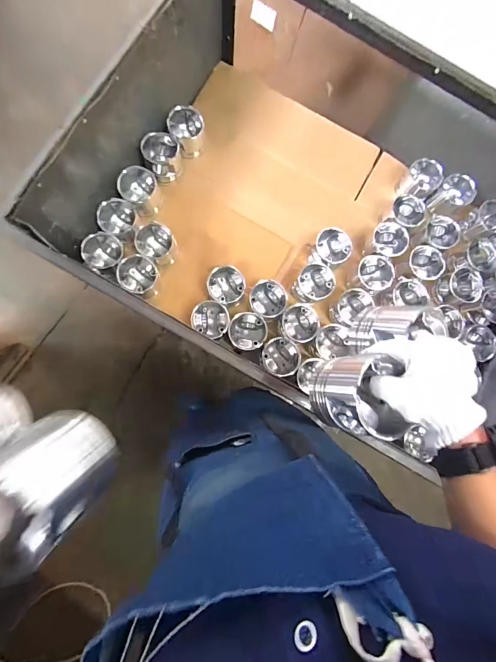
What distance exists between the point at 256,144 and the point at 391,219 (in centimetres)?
45.6

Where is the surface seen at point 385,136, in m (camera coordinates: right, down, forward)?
(0.521, -0.733, 1.216)

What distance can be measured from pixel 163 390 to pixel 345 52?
1.404 meters

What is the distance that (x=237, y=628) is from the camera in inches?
7.14

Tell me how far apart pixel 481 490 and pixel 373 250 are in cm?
66.4

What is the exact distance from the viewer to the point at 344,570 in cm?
18.8

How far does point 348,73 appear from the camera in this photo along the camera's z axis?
1165 mm

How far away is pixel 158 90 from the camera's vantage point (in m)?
0.780

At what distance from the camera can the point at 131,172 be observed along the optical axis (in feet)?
2.574

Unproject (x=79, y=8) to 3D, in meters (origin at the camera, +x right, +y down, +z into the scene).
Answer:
(-0.761, -1.457, 1.455)

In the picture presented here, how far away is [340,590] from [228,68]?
3.927 feet

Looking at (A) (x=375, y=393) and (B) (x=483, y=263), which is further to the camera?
(B) (x=483, y=263)

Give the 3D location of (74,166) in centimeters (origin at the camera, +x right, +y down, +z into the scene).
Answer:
(-37.3, -35.5, 69.4)

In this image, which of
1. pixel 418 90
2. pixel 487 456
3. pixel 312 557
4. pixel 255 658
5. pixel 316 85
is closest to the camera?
pixel 255 658

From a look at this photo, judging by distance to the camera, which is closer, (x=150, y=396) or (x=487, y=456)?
(x=487, y=456)

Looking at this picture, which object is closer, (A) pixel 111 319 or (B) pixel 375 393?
(B) pixel 375 393

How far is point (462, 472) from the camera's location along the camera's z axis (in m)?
0.328

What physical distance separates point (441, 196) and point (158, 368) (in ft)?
3.635

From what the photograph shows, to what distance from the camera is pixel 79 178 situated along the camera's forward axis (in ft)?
2.380

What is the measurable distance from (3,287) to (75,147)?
2.798 ft

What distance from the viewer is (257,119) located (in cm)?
96.5

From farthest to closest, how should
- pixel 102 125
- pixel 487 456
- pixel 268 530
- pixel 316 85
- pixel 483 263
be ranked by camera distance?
pixel 316 85, pixel 483 263, pixel 102 125, pixel 487 456, pixel 268 530

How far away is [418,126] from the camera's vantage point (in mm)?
1073
